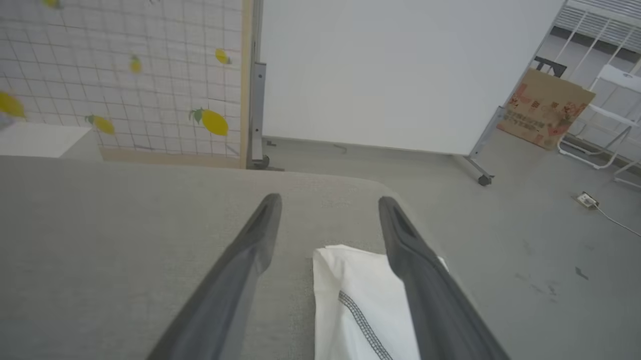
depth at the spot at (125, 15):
60.5 cm
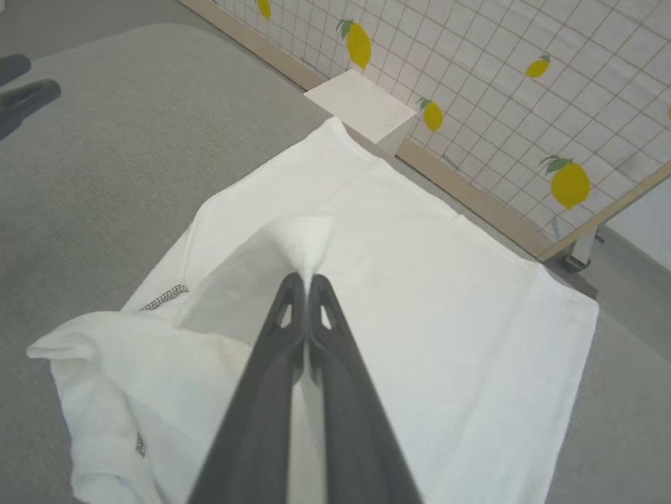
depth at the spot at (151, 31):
48.5 cm
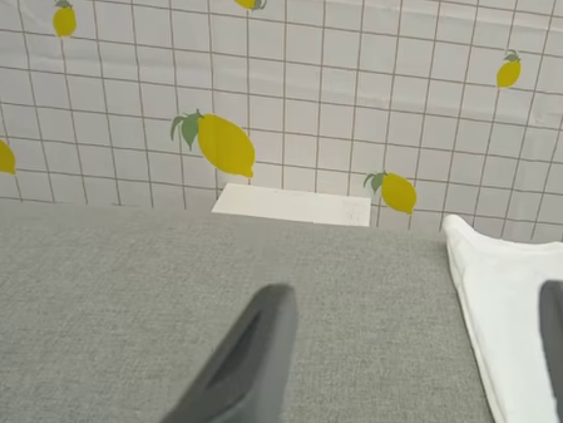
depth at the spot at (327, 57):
85.6 cm
